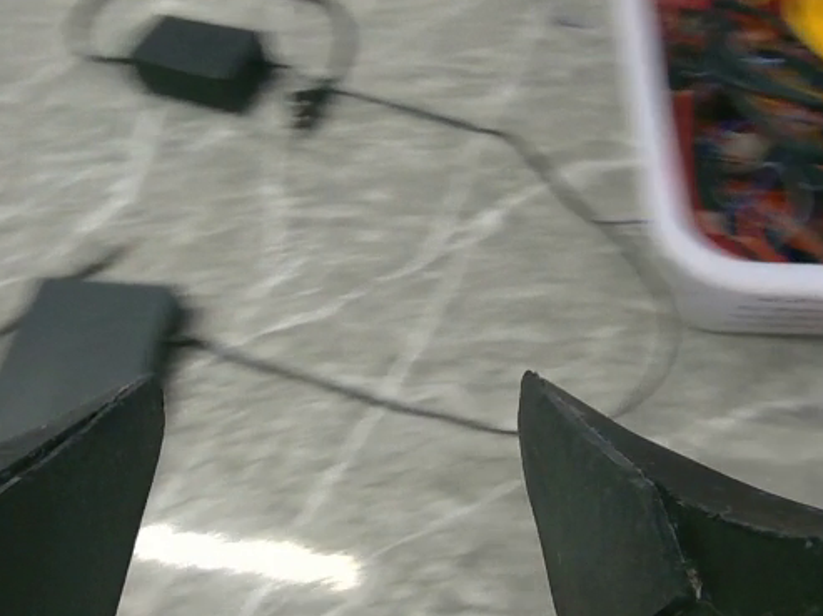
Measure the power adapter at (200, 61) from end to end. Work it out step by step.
Actual size ≈ 10.8 cm
Endpoints: (135, 45), (268, 78)
Size in pixels = √((268 - 135)² + (78 - 45)²) = 137 px
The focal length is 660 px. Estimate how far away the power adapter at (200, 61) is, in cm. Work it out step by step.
Depth = focal length · actual size / size in pixels = 660 · 10.8 / 137 = 52.0 cm
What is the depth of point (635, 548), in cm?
8.4
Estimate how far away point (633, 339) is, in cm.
35.9
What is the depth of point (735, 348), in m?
0.35
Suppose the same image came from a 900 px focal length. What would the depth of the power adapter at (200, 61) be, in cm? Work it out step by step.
Depth = focal length · actual size / size in pixels = 900 · 10.8 / 137 = 70.9 cm
